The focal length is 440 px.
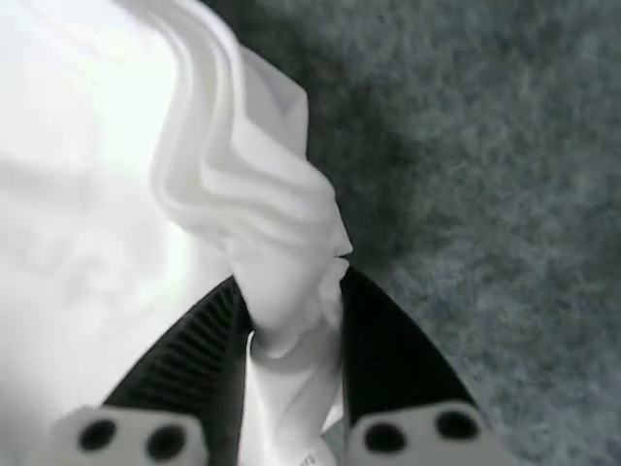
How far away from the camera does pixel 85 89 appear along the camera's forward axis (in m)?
0.116

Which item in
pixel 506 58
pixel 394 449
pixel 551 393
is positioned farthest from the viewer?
pixel 551 393

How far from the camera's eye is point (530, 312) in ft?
0.403

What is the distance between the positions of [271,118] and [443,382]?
70 millimetres

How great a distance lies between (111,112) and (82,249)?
0.154 feet

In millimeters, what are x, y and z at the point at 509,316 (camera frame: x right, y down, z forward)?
(58, 25, 124)

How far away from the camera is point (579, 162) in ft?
0.343

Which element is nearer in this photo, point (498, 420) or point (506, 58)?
point (506, 58)

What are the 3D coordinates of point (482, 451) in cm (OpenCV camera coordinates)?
(2.9, 3.6, 7.1)

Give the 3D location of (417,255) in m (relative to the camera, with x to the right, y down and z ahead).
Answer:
(0.031, 0.008, 0.119)

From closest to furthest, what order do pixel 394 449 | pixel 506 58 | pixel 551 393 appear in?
pixel 394 449 → pixel 506 58 → pixel 551 393

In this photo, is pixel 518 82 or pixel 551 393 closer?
pixel 518 82

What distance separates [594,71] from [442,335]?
3.02 inches

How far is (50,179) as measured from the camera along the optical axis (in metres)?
0.130

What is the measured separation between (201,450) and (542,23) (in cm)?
10.6

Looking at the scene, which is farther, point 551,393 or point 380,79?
point 551,393

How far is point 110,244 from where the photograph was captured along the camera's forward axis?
5.37 inches

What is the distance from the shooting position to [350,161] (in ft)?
0.366

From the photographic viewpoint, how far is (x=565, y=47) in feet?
0.310

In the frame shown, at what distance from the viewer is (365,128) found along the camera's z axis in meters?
0.107

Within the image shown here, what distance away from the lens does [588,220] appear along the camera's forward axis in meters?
0.110

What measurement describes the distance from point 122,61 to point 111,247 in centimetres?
5.7
